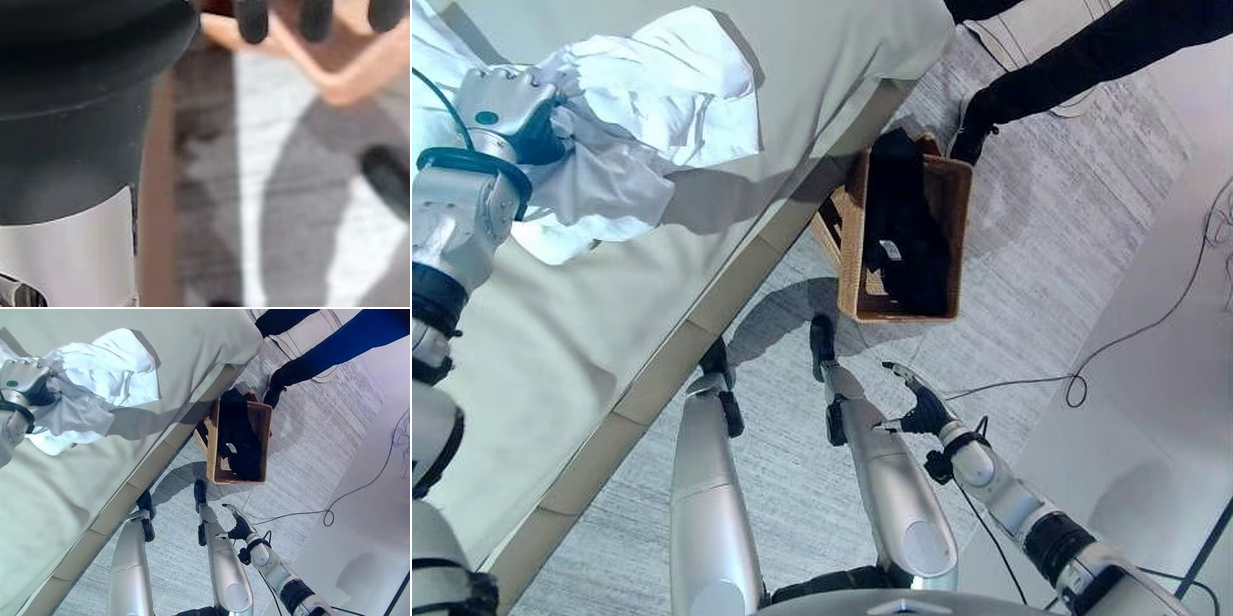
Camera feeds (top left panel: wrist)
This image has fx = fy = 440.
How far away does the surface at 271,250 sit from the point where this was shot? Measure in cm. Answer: Roughly 62.0 cm
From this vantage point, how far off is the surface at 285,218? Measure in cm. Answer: Roughly 61.8 cm
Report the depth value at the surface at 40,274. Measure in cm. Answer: Roughly 7.5 cm
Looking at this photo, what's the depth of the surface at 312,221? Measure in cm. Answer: Roughly 60.4 cm
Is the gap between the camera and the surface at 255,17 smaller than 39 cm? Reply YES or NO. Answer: YES
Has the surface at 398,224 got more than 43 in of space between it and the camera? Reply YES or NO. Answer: NO
